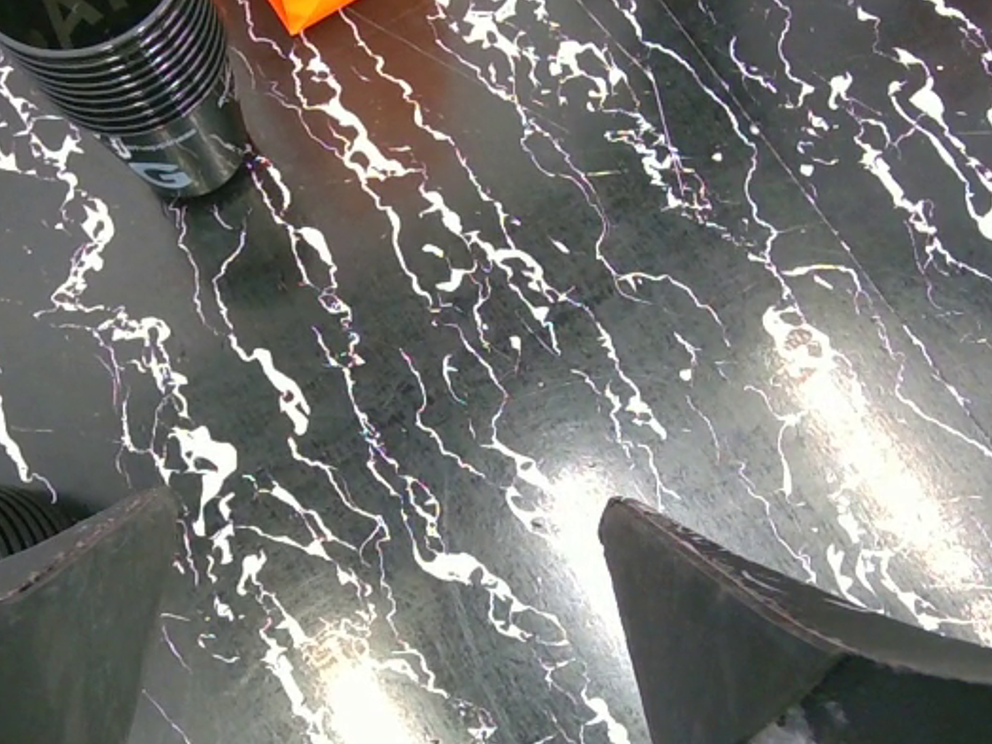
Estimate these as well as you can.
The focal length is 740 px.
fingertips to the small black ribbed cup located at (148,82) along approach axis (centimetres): 21.6
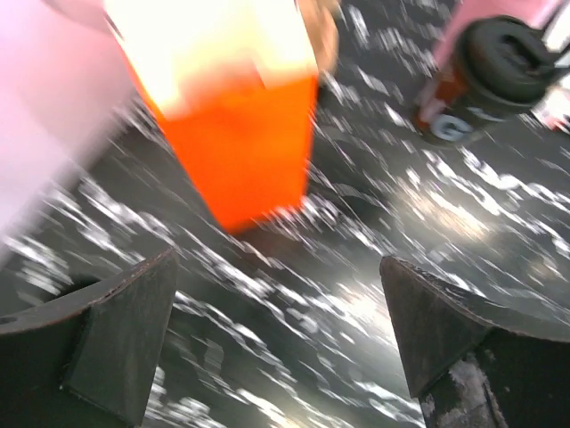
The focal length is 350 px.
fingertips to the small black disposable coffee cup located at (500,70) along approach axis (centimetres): 16.6
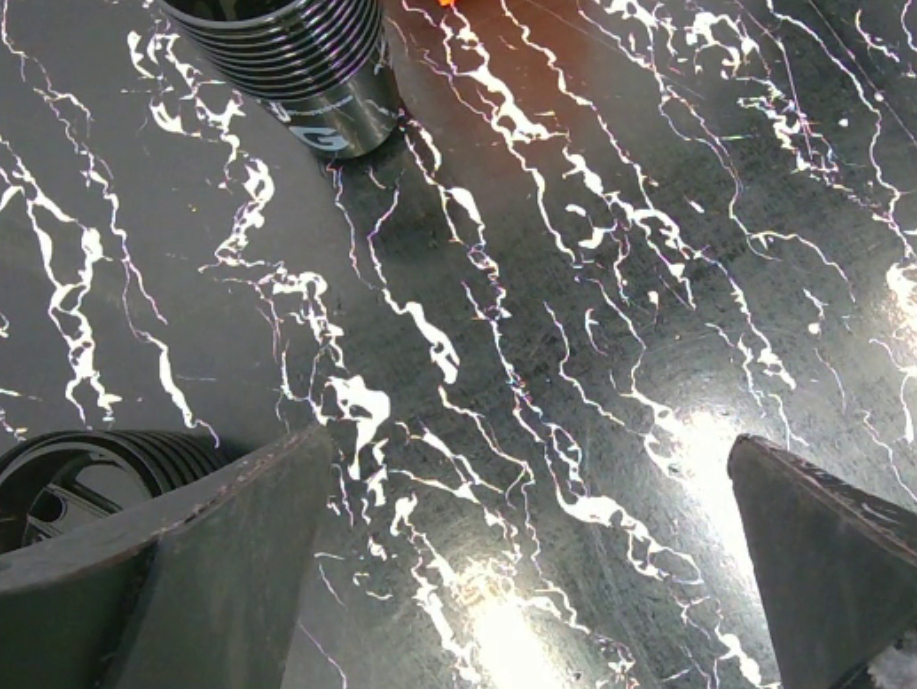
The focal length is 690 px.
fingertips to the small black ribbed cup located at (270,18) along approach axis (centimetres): 19.5
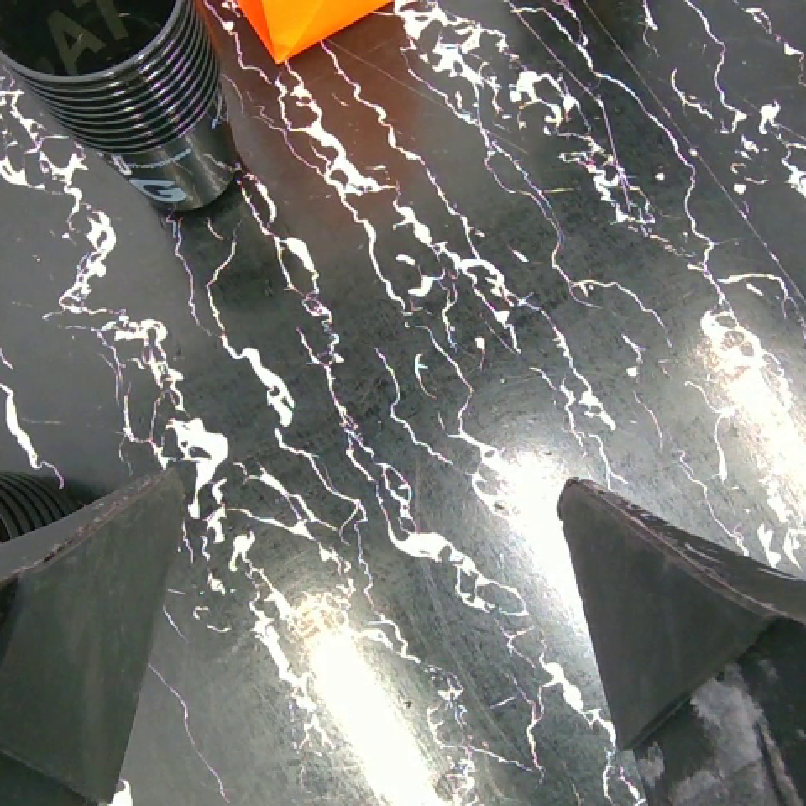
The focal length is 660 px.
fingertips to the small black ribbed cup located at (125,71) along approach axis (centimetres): 19.6
